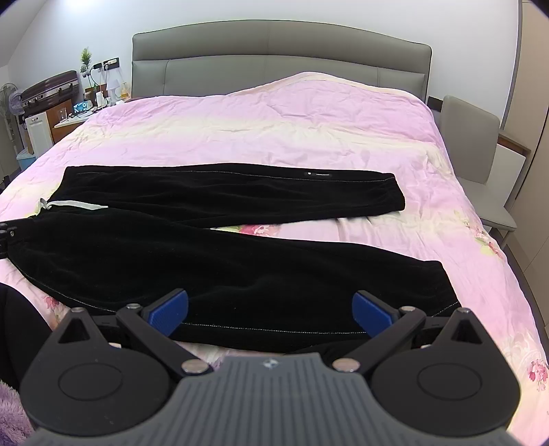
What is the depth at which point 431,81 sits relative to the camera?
116.2 centimetres

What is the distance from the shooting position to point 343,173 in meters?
0.669

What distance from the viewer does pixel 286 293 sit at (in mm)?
391

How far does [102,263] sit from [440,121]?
1513mm

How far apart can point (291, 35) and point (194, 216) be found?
126.4cm

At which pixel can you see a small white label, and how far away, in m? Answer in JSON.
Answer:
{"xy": [318, 175], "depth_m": 0.658}

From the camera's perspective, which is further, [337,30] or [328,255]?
[337,30]

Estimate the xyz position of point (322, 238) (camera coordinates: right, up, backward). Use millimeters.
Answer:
(108, -15, -521)

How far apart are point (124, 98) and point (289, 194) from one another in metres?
1.717

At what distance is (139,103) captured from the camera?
41.48 inches

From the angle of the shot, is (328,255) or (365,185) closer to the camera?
(328,255)

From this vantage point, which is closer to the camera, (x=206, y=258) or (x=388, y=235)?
(x=206, y=258)

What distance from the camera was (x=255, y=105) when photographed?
1069mm

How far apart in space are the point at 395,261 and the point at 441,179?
1.722 ft

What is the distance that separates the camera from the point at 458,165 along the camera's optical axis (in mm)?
1087

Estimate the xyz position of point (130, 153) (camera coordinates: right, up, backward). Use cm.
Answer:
(-47.3, 26.5, -75.0)

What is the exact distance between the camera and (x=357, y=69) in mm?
1165

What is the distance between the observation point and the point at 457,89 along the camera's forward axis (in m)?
1.130
